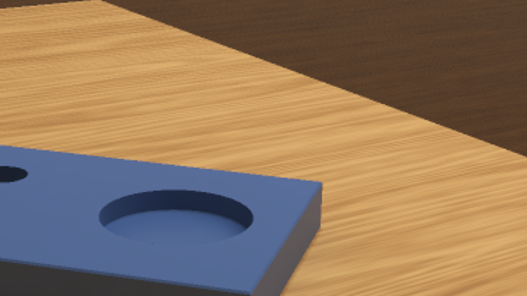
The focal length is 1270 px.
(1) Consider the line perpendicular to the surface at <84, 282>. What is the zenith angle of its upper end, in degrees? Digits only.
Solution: 90
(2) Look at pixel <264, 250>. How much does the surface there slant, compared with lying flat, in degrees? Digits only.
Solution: 1
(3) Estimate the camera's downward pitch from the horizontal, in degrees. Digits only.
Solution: 18
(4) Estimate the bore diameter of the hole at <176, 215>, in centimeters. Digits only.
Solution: 4
